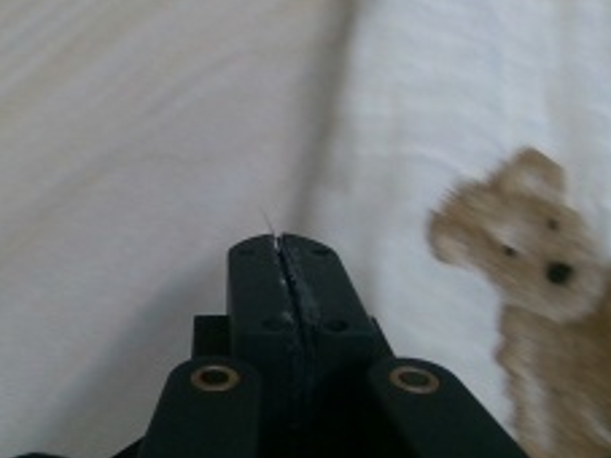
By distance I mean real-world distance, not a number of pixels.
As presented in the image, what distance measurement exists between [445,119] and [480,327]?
4.9cm

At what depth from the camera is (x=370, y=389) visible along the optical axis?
7.1cm

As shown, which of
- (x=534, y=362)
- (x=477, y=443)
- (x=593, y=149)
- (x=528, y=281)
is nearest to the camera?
(x=477, y=443)

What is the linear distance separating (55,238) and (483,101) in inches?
4.14

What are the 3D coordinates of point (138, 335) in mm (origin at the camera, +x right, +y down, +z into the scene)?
(-34, 22, 115)

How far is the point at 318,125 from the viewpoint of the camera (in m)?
0.14

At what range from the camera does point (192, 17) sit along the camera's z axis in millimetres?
150

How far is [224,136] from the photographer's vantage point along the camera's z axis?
137 mm

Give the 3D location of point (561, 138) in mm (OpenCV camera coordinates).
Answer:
(60, -21, 148)

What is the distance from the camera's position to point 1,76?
5.31 inches

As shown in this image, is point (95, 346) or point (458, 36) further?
point (458, 36)

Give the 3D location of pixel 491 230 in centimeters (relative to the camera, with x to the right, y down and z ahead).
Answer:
(3.5, 0.0, 11.8)

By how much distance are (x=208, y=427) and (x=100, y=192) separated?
0.08m

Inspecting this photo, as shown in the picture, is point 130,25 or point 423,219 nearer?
point 423,219

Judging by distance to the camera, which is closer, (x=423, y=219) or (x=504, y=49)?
(x=423, y=219)

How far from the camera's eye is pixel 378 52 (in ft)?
0.49

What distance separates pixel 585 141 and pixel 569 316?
4.7cm

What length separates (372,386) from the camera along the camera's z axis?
7.1cm

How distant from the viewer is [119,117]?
0.14 metres

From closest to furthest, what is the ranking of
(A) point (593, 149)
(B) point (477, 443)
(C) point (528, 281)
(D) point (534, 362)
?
1. (B) point (477, 443)
2. (D) point (534, 362)
3. (C) point (528, 281)
4. (A) point (593, 149)

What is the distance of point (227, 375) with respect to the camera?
0.237 ft
